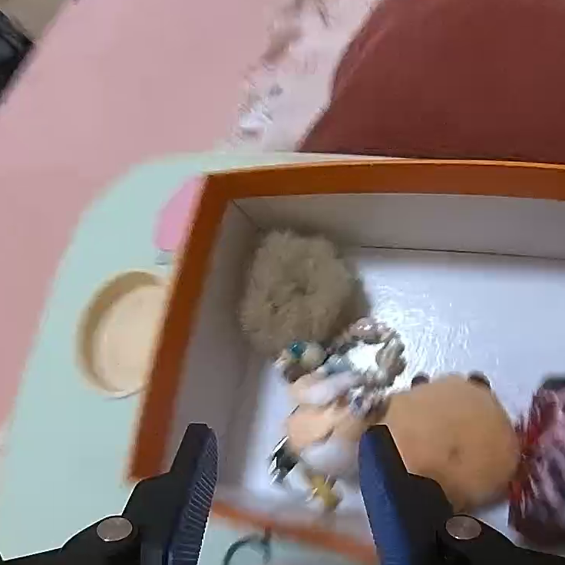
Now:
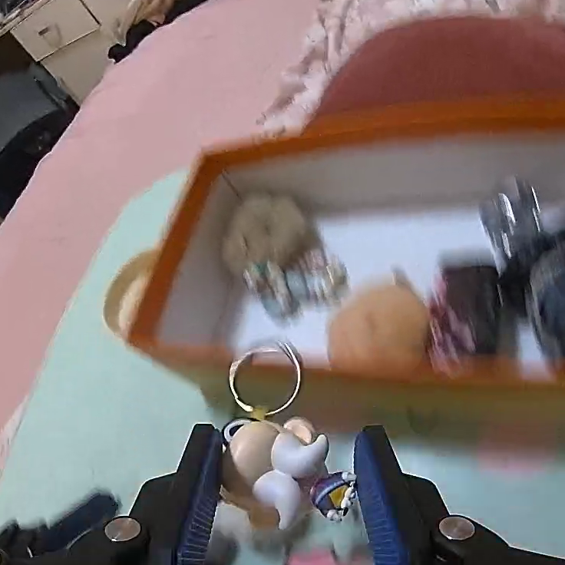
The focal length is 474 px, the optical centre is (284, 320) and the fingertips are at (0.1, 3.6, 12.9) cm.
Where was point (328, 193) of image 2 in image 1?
[375, 233]
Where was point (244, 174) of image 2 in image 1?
[263, 203]
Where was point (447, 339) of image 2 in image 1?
[544, 484]
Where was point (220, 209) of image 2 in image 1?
[233, 249]
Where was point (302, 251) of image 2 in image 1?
[346, 321]
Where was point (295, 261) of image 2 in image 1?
[337, 334]
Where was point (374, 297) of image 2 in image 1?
[465, 433]
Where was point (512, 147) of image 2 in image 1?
out of view
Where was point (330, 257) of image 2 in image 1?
[383, 329]
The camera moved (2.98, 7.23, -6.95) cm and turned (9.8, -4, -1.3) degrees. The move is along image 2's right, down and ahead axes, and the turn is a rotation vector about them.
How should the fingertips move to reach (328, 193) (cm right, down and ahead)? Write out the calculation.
Match in image 1: (375, 233)
Lens distortion: small
Corrected for the turn = (375, 233) rotated by (-9.8, 4, 1.3) degrees = (409, 317)
Parallax in y = 317 - 193 = 124 px
Pixels from centre = 317 - 320 = -3 px
Depth = (focal length * move down - pixels from centre * move ahead) / parallax = (474 * 7.23 - (-3) * (-6.95)) / 124 = (3427.02 - 20.85) / 124 = 3406.17 / 124 = 27.5 cm
Right of the camera ~ 2.7 cm
Down from the camera ~ -7.6 cm
Offset = (right, down, depth) - fingertips = (2.7, -7.6, 27.5) - (0.1, 3.6, 12.9) = (2.6, -11.2, 14.6) cm
Between the fingers? no
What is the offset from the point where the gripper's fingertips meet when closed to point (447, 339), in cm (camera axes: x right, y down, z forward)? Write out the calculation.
Match in image 1: (544, 484)
Lens distortion: too large to triangulate
Depth ~ 18.4 cm
Right of the camera ~ 6.6 cm
Down from the camera ~ 0.8 cm
Offset = (right, down, depth) - fingertips = (6.6, 0.8, 18.4) - (0.1, 3.6, 12.9) = (6.5, -2.8, 5.5) cm
Between the fingers? no
